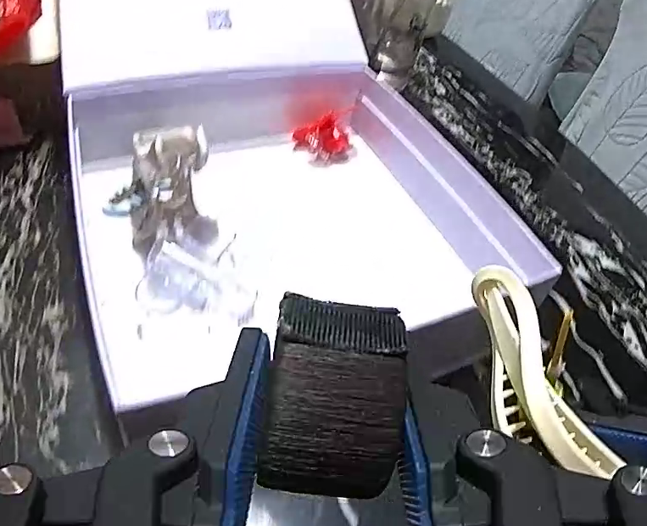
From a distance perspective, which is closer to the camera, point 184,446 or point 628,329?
point 184,446

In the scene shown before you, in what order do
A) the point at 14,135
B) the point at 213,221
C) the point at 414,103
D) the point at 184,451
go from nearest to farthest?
the point at 184,451, the point at 213,221, the point at 14,135, the point at 414,103

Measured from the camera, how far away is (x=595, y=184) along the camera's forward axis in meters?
0.430

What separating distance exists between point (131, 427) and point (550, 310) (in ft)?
0.838

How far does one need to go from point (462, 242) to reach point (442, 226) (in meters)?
0.021

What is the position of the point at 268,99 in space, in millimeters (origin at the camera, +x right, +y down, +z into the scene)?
(-39, -116, 357)

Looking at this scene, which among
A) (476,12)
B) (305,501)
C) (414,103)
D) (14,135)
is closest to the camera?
(305,501)

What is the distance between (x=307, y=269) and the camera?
30.0 centimetres

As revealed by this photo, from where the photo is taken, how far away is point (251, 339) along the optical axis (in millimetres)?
113

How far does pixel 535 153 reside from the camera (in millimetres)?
446

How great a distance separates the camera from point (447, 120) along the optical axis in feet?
1.495

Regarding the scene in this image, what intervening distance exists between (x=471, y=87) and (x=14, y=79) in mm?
441

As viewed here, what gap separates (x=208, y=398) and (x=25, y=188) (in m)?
0.288

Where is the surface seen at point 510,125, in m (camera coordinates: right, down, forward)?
(0.184, -0.131, 0.473)

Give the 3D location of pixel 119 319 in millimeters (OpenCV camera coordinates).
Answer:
(-104, 31, 252)

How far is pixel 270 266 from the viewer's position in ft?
0.971

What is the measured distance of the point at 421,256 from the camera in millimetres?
322

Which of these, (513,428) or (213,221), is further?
(213,221)

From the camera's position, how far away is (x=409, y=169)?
1.166ft

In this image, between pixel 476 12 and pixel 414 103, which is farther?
pixel 476 12

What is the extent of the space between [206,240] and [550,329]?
8.40 inches

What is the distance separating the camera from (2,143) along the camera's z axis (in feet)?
1.053

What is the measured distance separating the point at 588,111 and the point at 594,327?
13.62 inches
